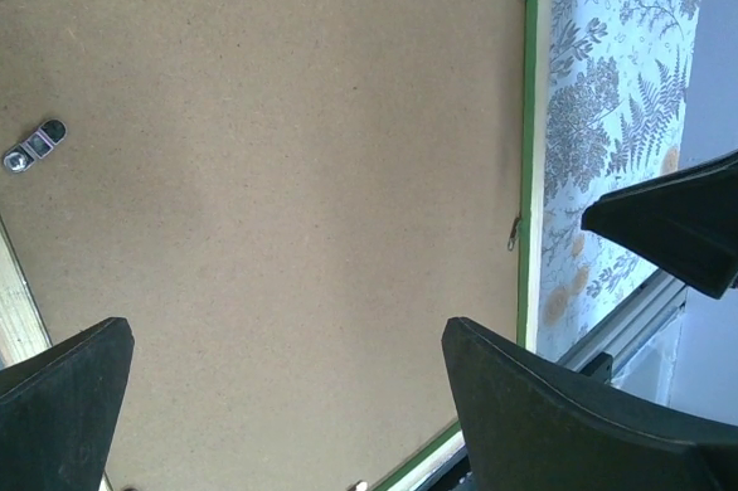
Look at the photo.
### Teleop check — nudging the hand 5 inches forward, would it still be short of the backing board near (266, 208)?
no

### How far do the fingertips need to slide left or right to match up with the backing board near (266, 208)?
left by 0.012 meters

